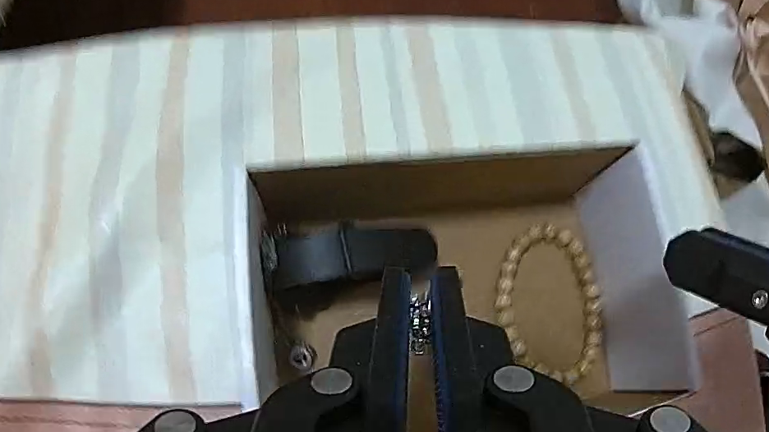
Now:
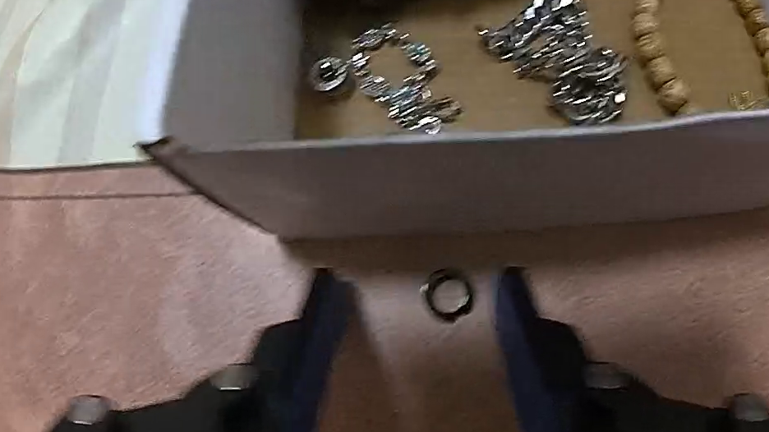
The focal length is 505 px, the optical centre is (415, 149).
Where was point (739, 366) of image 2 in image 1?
out of view
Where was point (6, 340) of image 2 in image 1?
out of view
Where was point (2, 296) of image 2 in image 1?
out of view
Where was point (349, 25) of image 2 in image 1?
[305, 312]
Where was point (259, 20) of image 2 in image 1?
[269, 362]
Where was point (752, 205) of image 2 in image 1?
hidden
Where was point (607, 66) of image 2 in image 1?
hidden
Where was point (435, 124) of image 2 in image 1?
hidden
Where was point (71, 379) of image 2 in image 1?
out of view
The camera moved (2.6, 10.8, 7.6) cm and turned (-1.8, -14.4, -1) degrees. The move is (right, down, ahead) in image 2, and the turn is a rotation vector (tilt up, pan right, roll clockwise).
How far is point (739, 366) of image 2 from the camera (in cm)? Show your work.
Match in image 1: out of view, so can't triangulate
Depth by eye ≈ 11.1 cm
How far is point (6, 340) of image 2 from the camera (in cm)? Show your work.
Match in image 1: out of view, so can't triangulate
Depth by eye ≈ 12.2 cm
